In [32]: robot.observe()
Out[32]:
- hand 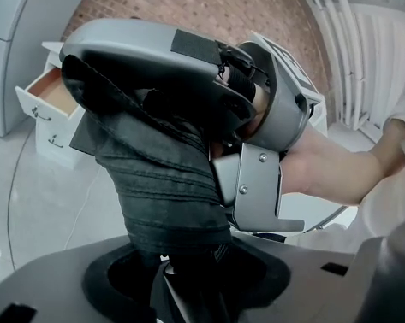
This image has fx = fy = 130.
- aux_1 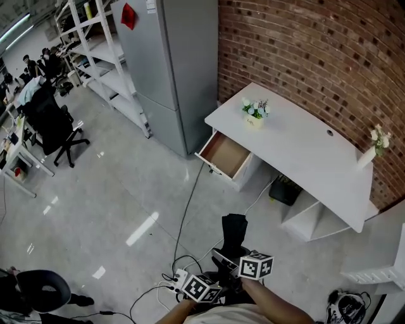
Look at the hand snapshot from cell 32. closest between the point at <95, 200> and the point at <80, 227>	the point at <80, 227>
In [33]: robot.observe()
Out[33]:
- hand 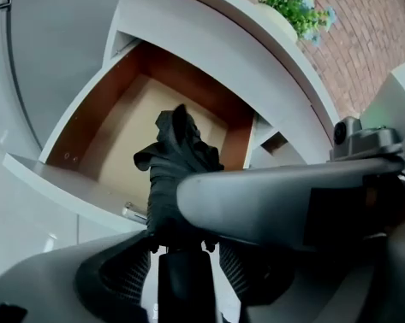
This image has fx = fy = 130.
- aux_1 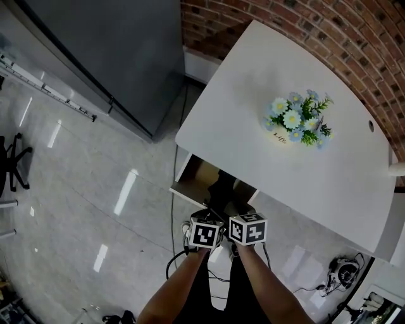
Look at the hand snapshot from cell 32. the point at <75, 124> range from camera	49 centimeters
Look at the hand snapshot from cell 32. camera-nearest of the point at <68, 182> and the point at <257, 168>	the point at <257, 168>
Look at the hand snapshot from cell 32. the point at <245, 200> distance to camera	8 centimeters
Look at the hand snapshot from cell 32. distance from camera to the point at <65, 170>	62 centimeters
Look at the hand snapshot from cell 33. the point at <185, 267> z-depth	8 centimeters
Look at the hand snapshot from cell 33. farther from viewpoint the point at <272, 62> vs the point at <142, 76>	the point at <142, 76>
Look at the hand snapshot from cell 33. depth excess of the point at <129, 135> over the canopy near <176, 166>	12 centimeters
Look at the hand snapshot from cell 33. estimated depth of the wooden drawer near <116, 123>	22 centimeters
